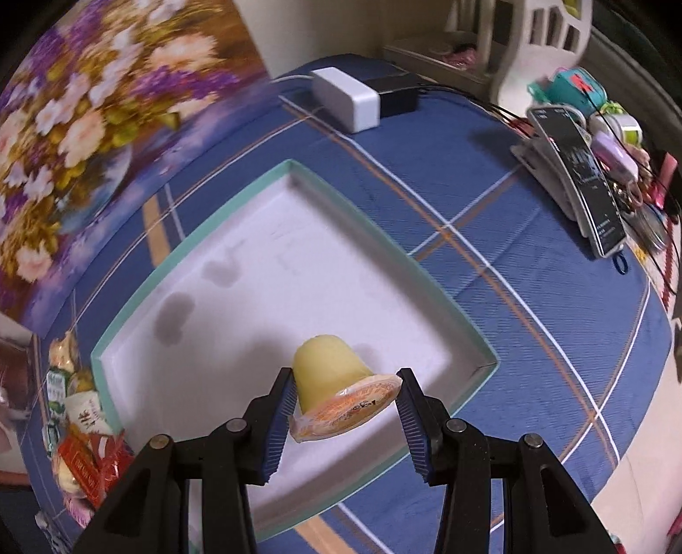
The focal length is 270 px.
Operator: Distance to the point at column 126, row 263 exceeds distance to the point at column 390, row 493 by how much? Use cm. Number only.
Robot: 11.7
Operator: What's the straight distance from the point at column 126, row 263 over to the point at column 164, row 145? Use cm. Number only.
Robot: 15.6
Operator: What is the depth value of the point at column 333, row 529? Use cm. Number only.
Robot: 12.9
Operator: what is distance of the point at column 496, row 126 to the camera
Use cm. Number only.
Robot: 25.3
